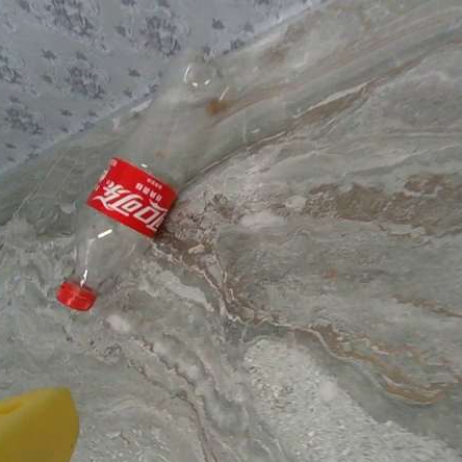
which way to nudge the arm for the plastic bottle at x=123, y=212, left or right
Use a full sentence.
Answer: Relative to the gripper, the plastic bottle is on the left.
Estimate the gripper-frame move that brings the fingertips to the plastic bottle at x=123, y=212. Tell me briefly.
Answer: Go 118 mm left, 38 mm down and 235 mm forward.
